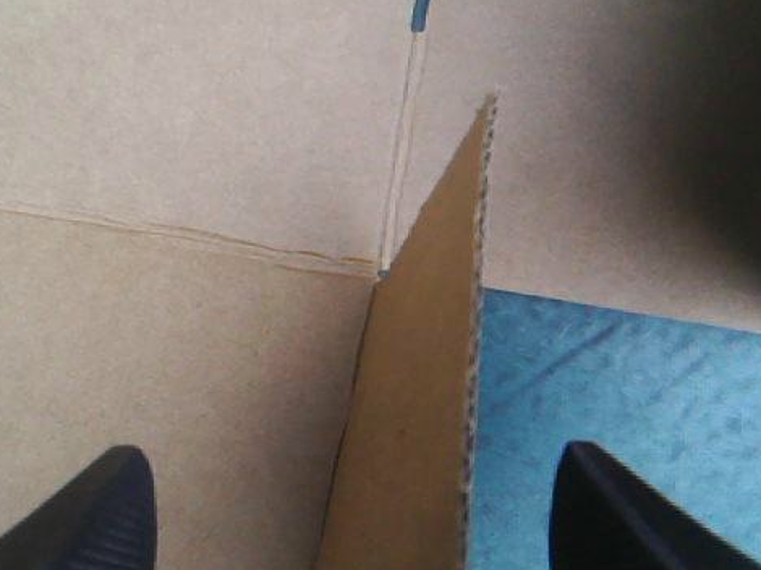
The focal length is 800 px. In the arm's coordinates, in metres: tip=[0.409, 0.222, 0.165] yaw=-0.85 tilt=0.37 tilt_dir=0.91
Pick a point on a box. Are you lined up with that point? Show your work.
Box: pixel (123, 174)
Spot straight below the gripper: (363, 421)
Gap right in the image ≈ -0.065 m
Gap up in the image ≈ 0.062 m
Image right, in the arm's axes = (cos(yaw), sin(yaw)) = (cos(-0.85), sin(-0.85)) = (0.660, -0.751)
Image up, in the arm's axes = (-sin(yaw), cos(yaw)) = (0.751, 0.660)
Move = gap right × image right + gap up × image up = -0.065 × (0.660, -0.751) + 0.062 × (0.751, 0.660) = (0.004, 0.090) m
New position = tip + move = (0.409, 0.222) + (0.004, 0.090) = (0.413, 0.312) m
Distance to move = √(0.004² + 0.090²) = 0.090 m
Lined up (within 0.02 m)? 0.090 ≥ 0.02, so no
